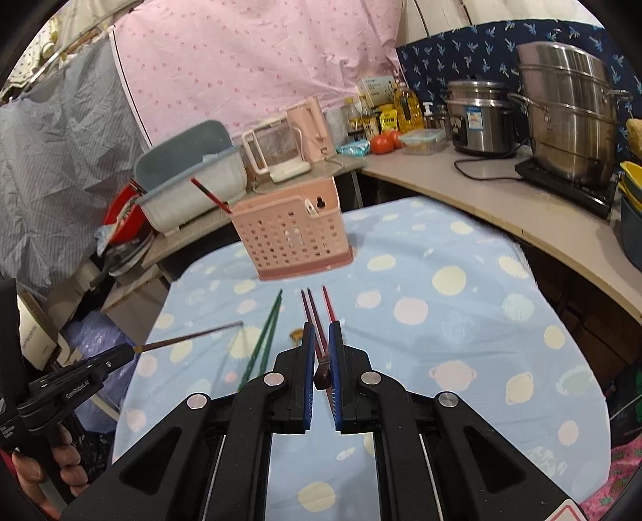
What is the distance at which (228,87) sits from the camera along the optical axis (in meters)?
0.763

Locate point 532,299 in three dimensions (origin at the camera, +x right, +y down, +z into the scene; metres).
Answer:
(0.288, 0.041, 0.251)

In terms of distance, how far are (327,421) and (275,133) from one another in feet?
3.441

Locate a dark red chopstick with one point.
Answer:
[318,325]

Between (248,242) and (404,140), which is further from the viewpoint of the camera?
(404,140)

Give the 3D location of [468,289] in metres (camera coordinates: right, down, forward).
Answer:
(0.204, 0.028, 0.307)

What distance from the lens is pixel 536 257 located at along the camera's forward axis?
0.332 metres

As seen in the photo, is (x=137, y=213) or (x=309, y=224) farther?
(x=137, y=213)

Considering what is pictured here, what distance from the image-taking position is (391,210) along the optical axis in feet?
1.864

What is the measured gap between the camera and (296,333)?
1.116 ft

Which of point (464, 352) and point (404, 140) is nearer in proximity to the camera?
point (464, 352)

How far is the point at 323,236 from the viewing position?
41.3cm

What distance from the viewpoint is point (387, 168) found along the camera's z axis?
71.5cm

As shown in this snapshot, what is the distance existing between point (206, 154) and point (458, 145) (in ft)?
3.070

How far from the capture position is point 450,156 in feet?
2.267

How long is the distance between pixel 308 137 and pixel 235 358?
31.94 inches

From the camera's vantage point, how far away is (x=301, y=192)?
1.395ft

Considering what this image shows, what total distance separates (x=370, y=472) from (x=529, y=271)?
39.5 cm
